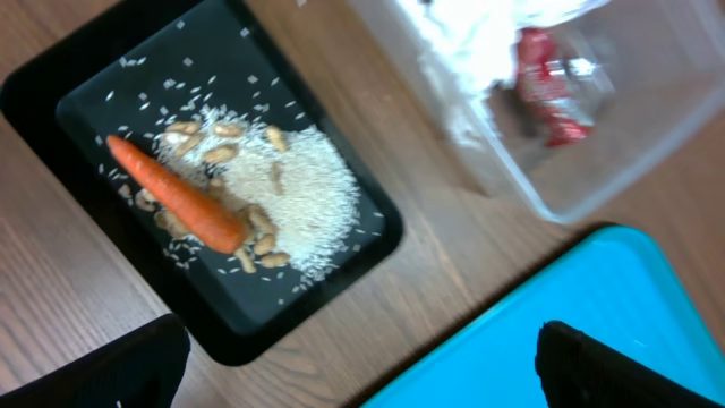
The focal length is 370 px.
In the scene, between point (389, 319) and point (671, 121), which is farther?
point (389, 319)

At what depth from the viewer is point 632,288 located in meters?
0.37

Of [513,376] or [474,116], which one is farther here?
[513,376]

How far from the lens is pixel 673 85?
0.937 feet

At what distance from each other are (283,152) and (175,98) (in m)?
0.10

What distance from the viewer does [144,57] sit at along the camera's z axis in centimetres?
30.0

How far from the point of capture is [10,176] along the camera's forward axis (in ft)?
0.97

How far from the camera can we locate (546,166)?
0.35 metres

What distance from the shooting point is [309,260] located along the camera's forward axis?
32.5 centimetres

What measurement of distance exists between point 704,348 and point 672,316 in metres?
0.04

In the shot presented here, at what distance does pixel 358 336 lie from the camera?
340 mm

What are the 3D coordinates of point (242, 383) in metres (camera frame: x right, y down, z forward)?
(-0.110, 0.161, 0.330)

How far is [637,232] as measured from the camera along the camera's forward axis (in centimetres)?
35.2

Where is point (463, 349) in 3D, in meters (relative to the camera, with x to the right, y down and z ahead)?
(0.095, 0.137, 0.350)

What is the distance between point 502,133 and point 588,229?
0.430 feet

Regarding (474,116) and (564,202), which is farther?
(564,202)

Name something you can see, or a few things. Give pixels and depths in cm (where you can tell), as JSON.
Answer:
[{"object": "carrot", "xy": [176, 195], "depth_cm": 28.5}, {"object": "tub", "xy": [589, 170]}, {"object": "teal tray", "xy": [568, 296], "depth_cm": 35.9}, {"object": "black tray", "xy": [68, 96], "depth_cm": 29.5}]

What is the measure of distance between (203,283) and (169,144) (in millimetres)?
122
